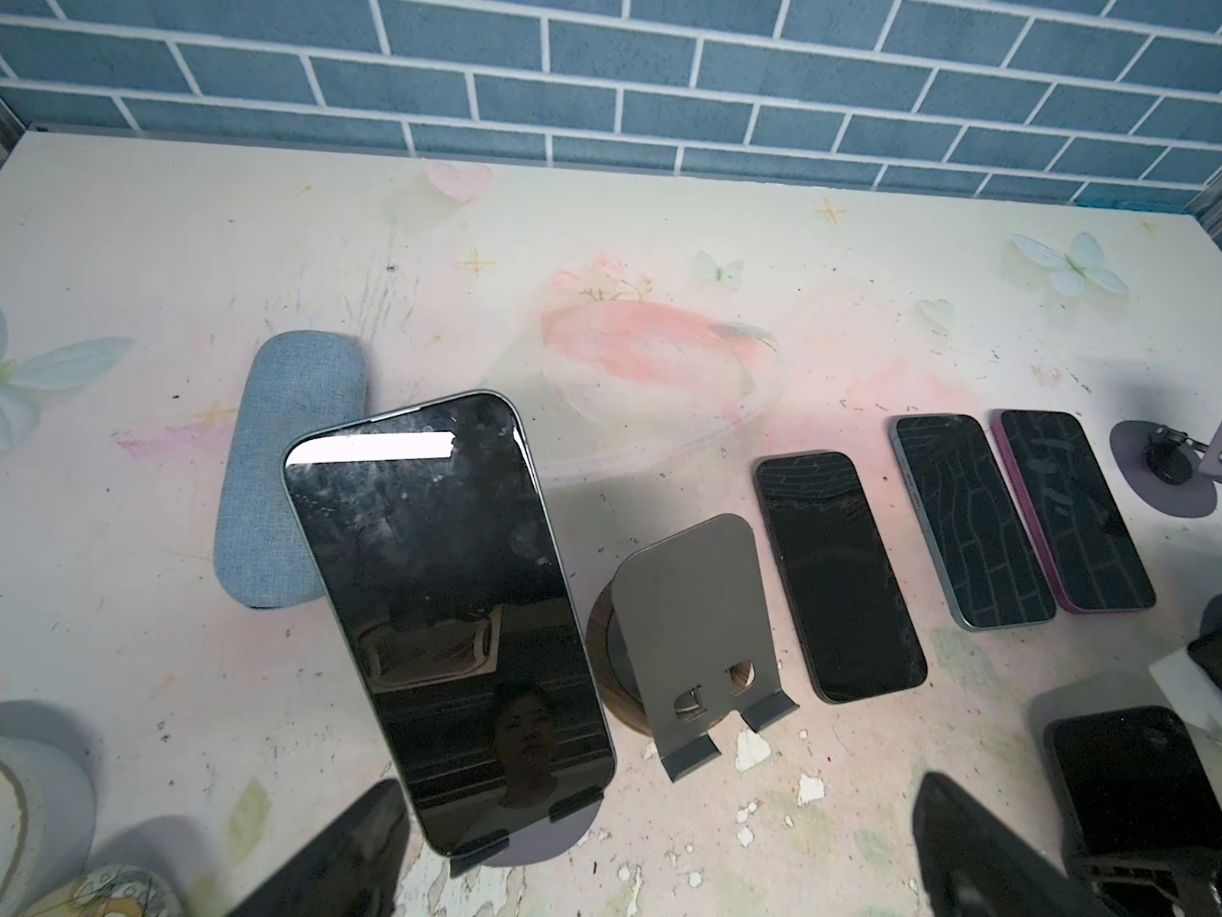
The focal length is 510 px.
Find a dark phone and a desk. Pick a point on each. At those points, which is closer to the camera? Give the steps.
Dark phone: pixel (453, 618), depth ≈ 17.1 cm
Desk: pixel (182, 238), depth ≈ 37.0 cm
Comparison: 17.1 < 37.0
Closer: dark phone
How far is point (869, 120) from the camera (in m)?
0.49
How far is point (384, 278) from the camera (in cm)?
38.0
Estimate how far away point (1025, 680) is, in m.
0.32
